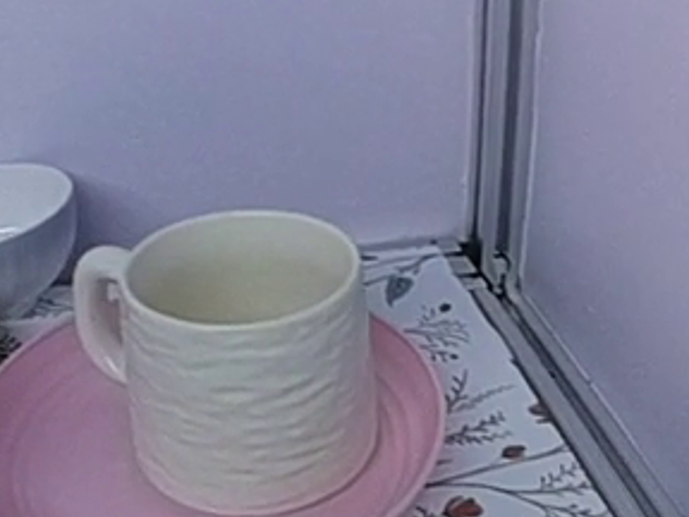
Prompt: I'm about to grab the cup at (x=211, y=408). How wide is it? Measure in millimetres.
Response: 94 millimetres

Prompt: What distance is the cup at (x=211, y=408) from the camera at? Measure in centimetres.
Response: 27.1 centimetres

